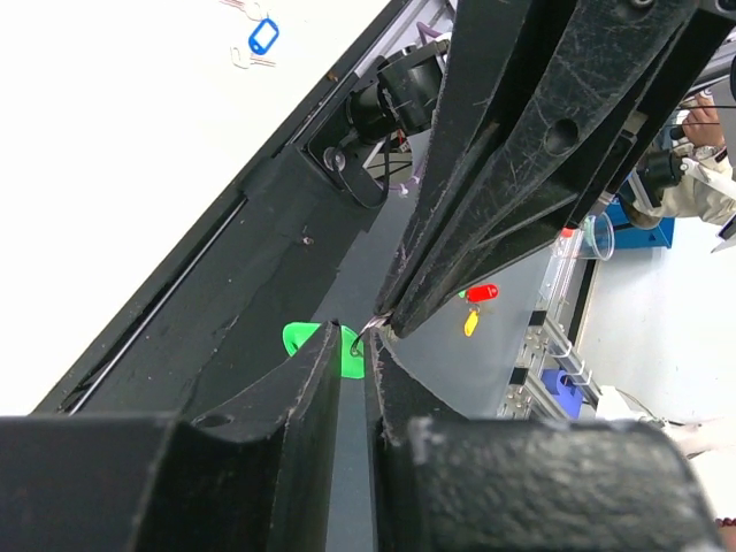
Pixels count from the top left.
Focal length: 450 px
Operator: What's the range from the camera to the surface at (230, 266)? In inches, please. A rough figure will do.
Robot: 17 in, roughly.
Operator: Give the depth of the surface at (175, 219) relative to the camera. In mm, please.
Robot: It's roughly 412 mm from the lens.
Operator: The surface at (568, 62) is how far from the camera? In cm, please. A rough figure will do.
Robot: Approximately 11 cm.
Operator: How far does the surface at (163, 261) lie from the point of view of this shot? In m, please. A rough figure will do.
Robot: The camera is 0.40 m from the surface at (163, 261).
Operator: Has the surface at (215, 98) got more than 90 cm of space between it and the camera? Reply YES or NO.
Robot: NO.
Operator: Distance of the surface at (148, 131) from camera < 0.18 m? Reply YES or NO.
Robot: NO.
